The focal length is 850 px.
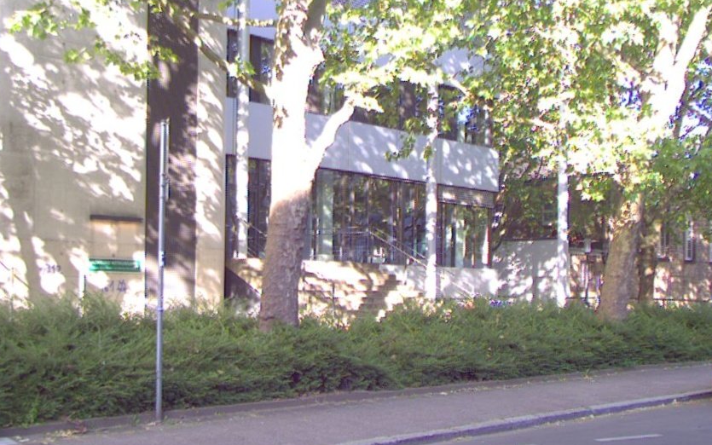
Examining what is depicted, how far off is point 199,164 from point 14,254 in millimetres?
4834

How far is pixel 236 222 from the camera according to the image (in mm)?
21110

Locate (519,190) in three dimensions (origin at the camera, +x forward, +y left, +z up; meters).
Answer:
(46.03, -8.54, 1.55)

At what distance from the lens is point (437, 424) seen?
9.70m

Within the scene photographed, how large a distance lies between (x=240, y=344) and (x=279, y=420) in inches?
64.4

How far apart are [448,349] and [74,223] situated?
333 inches

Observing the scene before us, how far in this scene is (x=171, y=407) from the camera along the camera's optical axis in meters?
9.31

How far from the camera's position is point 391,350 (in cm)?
1292

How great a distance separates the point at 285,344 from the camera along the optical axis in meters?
10.8

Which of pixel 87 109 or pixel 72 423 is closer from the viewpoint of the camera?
pixel 72 423

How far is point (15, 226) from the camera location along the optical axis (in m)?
16.2

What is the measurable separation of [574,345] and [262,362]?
723 centimetres

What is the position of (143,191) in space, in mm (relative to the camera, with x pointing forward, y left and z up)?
(18231, 4645, 658)

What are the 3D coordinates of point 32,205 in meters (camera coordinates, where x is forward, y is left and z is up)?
(16.39, 6.44, 0.34)

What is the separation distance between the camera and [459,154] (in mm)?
33874

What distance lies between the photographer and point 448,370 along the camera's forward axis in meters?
13.0

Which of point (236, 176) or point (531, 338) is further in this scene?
point (236, 176)

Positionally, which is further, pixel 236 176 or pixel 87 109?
pixel 236 176

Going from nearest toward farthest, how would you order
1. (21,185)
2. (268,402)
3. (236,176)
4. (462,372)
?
1. (268,402)
2. (462,372)
3. (21,185)
4. (236,176)

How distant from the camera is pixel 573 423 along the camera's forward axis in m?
10.6

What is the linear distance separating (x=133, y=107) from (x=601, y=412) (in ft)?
37.6

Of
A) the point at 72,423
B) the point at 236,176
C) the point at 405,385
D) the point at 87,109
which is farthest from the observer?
the point at 236,176

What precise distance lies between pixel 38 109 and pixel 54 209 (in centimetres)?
194
